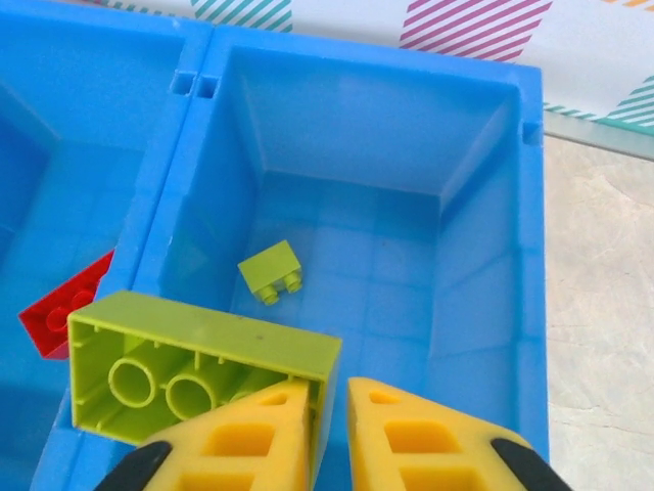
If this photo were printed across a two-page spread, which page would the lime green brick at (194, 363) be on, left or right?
left
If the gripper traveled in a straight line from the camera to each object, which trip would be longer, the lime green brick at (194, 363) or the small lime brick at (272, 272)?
the small lime brick
